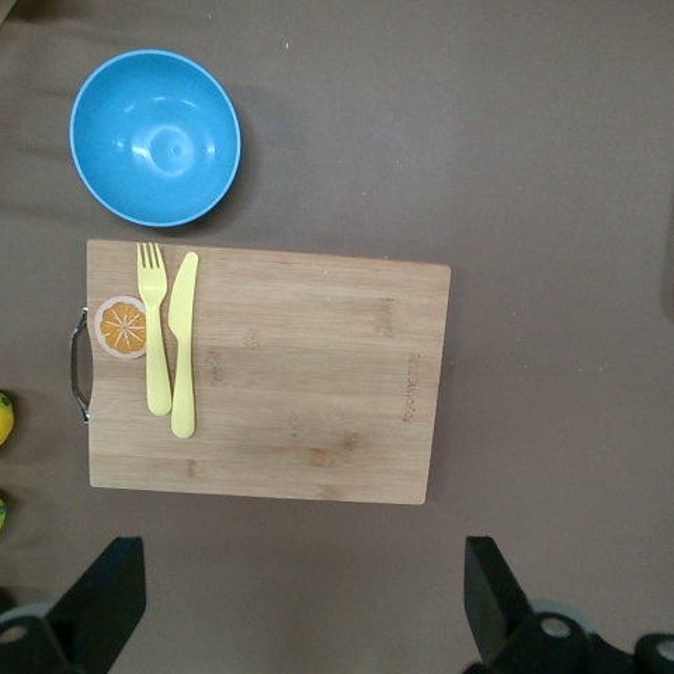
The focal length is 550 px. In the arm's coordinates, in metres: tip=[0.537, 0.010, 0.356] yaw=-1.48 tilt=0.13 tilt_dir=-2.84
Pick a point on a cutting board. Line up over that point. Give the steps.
Cutting board: at (318, 347)
Spot straight below the gripper: (317, 328)
Gap right in the image ~ -0.001 m
Gap up in the image ~ -0.018 m
Image right, in the arm's axes = (cos(yaw), sin(yaw)) = (cos(-1.48), sin(-1.48)) = (0.091, -0.996)
Image up, in the arm's axes = (-sin(yaw), cos(yaw)) = (0.996, 0.091)
Move = gap right * image right + gap up * image up = -0.001 * (0.091, -0.996) + (-0.018) * (0.996, 0.091) = (-0.018, -0.001) m
Target = tip + move = (0.537, 0.010) + (-0.018, -0.001) = (0.519, 0.009) m
Length of the move = sqrt((-0.018)**2 + (-0.001)**2) = 0.018 m
Lined up already (within 0.02 m)? 0.018 < 0.02, so yes
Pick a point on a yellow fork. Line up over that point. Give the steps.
Yellow fork: at (153, 274)
Spot straight below the gripper: (317, 328)
Gap right in the image ~ -0.145 m
Gap up in the image ~ 0.053 m
Image right, in the arm's axes = (cos(yaw), sin(yaw)) = (cos(-1.48), sin(-1.48)) = (0.091, -0.996)
Image up, in the arm's axes = (-sin(yaw), cos(yaw)) = (0.996, 0.091)
Move = gap right * image right + gap up * image up = -0.145 * (0.091, -0.996) + 0.053 * (0.996, 0.091) = (0.040, 0.149) m
Target = tip + move = (0.537, 0.010) + (0.040, 0.149) = (0.577, 0.159) m
Length of the move = sqrt(0.040**2 + 0.149**2) = 0.154 m
Lined up already (within 0.02 m)? 0.154 >= 0.02, so no
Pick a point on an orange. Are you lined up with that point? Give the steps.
Orange: at (121, 315)
Spot straight below the gripper: (317, 328)
Gap right in the image ~ -0.176 m
Gap up in the image ~ 0.018 m
Image right, in the arm's axes = (cos(yaw), sin(yaw)) = (cos(-1.48), sin(-1.48)) = (0.091, -0.996)
Image up, in the arm's axes = (-sin(yaw), cos(yaw)) = (0.996, 0.091)
Move = gap right * image right + gap up * image up = -0.176 * (0.091, -0.996) + 0.018 * (0.996, 0.091) = (0.002, 0.177) m
Target = tip + move = (0.537, 0.010) + (0.002, 0.177) = (0.539, 0.187) m
Length of the move = sqrt(0.002**2 + 0.177**2) = 0.177 m
Lined up (within 0.02 m)? 0.177 >= 0.02, so no
